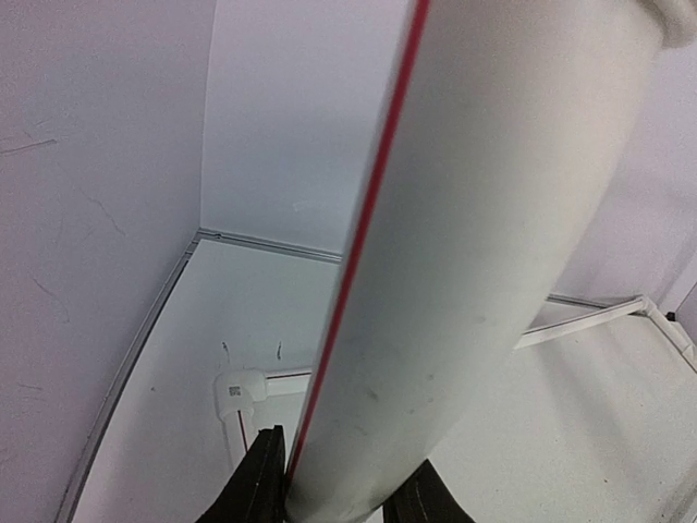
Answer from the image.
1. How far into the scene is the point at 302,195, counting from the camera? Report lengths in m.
Approx. 0.562 meters.
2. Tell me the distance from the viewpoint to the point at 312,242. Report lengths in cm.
Approx. 61.0 centimeters.
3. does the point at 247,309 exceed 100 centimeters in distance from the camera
No.
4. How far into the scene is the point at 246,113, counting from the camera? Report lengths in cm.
Approx. 48.7 centimeters.
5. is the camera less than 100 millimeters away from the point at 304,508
Yes.
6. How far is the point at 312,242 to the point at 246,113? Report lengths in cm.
Approx. 23.3 centimeters.
